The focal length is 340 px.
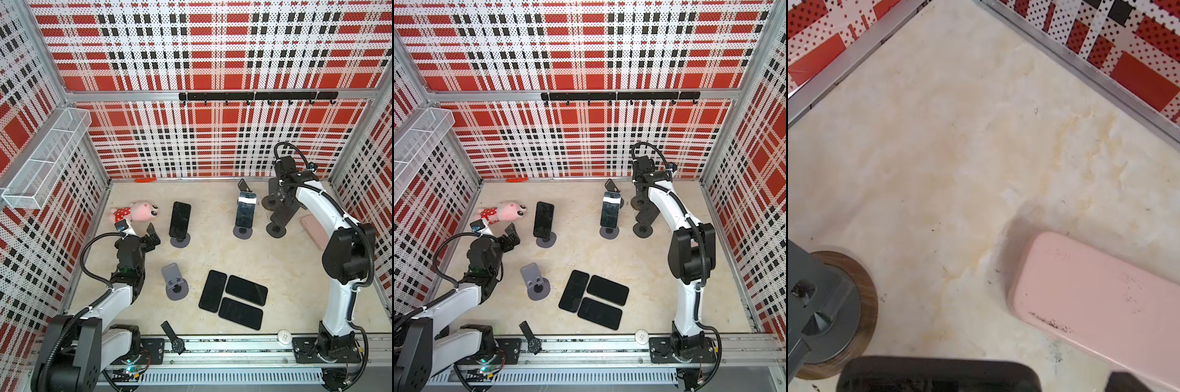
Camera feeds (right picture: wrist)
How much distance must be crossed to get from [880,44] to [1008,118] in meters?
0.17

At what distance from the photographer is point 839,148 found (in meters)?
0.31

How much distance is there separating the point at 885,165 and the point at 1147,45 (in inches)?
10.99

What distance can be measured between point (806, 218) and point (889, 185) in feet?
0.26

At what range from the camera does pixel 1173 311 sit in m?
0.25

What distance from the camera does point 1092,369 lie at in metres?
0.27

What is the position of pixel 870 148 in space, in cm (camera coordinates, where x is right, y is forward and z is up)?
(-10.8, 31.3, 4.3)

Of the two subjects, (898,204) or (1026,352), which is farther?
(898,204)

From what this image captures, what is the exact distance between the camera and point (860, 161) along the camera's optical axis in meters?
0.31

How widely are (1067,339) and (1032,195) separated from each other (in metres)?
0.12

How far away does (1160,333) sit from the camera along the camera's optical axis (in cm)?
24.9

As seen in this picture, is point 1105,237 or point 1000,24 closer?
point 1105,237

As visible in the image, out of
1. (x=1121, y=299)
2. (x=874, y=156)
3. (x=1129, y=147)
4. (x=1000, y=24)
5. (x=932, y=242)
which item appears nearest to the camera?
(x=1121, y=299)

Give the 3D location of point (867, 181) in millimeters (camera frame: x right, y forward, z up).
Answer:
(-108, 301, 12)

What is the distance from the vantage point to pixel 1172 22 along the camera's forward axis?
0.33m

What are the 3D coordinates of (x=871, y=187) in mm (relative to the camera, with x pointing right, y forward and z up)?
(-104, 300, 7)

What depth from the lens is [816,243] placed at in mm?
279

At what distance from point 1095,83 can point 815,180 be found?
322mm

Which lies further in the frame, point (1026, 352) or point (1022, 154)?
point (1022, 154)

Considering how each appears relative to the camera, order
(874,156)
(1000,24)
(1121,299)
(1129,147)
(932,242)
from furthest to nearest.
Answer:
(1000,24)
(1129,147)
(874,156)
(932,242)
(1121,299)

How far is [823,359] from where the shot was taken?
24.1cm

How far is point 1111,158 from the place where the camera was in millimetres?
327

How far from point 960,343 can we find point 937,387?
0.17 meters
